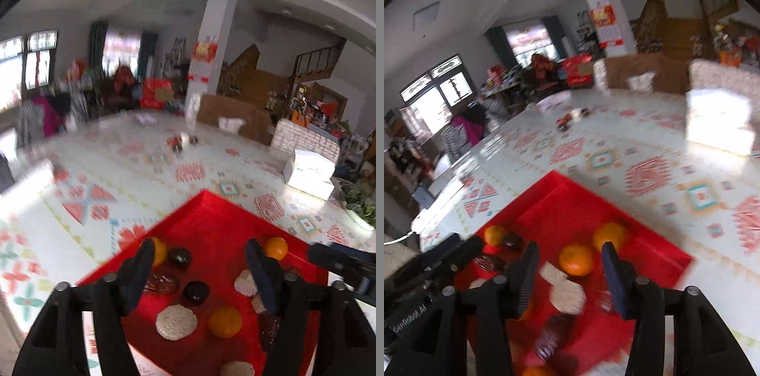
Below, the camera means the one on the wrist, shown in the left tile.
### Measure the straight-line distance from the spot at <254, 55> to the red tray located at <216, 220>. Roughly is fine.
About 490 centimetres apart.

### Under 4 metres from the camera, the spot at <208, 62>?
yes

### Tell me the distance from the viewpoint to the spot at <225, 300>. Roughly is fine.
Around 17 centimetres.

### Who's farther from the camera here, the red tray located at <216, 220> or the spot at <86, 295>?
The red tray located at <216, 220> is the more distant one.

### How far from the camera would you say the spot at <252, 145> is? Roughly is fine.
The camera is 64 centimetres from the spot at <252, 145>.

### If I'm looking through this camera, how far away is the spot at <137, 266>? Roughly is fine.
8 centimetres or so.

